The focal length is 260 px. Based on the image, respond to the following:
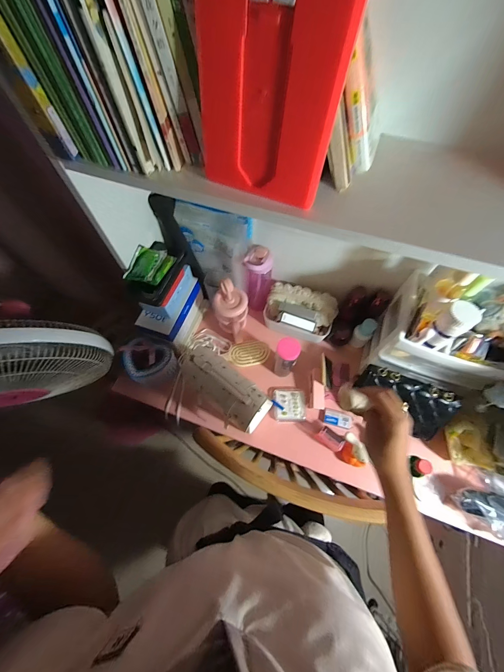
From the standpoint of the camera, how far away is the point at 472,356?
531mm

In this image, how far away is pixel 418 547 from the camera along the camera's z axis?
1.026 feet

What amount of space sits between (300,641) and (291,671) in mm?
22

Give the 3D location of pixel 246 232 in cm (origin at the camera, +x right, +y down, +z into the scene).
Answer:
(-1.4, -24.5, 62.0)

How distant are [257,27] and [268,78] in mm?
34

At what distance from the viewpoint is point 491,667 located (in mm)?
754

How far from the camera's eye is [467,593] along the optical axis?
0.885m

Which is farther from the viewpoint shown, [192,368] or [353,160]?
[192,368]

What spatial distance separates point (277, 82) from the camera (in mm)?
250

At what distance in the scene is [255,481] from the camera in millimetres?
526

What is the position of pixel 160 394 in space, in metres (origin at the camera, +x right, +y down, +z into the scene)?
(-0.257, 0.166, 0.739)

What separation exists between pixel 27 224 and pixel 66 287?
13.88 inches

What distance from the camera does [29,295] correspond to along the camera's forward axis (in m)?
1.336

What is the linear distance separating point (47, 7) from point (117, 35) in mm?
58

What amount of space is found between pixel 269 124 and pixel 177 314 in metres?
0.476

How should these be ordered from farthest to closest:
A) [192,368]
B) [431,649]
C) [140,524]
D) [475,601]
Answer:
[140,524] → [475,601] → [192,368] → [431,649]

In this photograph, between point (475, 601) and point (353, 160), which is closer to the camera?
point (353, 160)

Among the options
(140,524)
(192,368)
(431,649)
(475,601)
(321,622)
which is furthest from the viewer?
(140,524)

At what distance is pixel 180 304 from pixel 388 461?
550 millimetres

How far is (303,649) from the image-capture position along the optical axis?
0.189m

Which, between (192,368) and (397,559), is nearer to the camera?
(397,559)

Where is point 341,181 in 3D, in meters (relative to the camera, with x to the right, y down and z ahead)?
(0.114, -0.196, 0.332)

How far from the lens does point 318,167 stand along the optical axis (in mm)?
288
